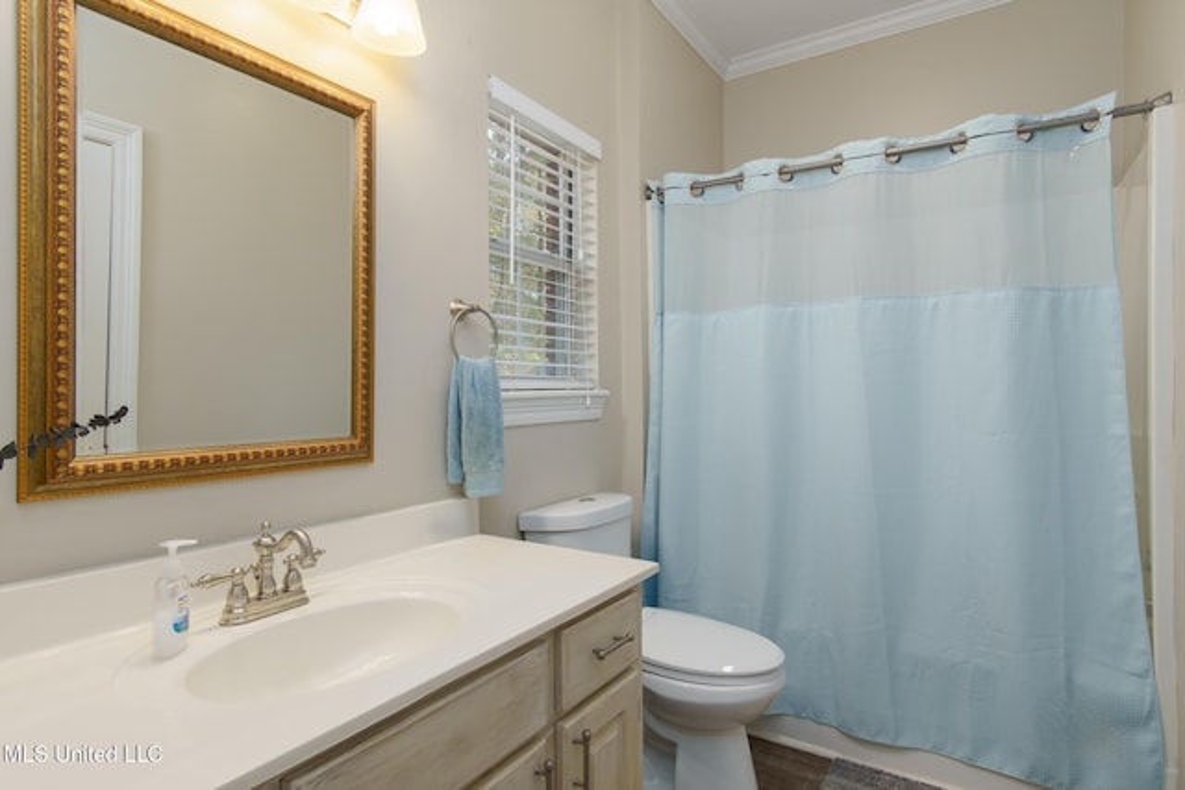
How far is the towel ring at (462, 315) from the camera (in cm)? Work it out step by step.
Edge pixels: (456, 299), (456, 357)
Physical size: about 14.3 cm
Size in the image = 357 - 299 = 58 px
Focal length: about 620 px
Depth = focal length * physical size / size in the image = 620 * 14.3 / 58 = 152.9 cm
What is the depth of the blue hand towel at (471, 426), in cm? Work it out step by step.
Edge pixels: (475, 357), (475, 498)
Physical size: about 33.8 cm
Size in the image = 498 - 357 = 141 px
Depth = focal length * physical size / size in the image = 620 * 33.8 / 141 = 148.6 cm
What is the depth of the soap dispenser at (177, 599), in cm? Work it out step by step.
Edge pixels: (178, 538), (167, 659)
Physical size: about 17.0 cm
Size in the image = sqrt((178 - 167)^2 + (659 - 538)^2) = 121 px
Depth = focal length * physical size / size in the image = 620 * 17.0 / 121 = 87.1 cm
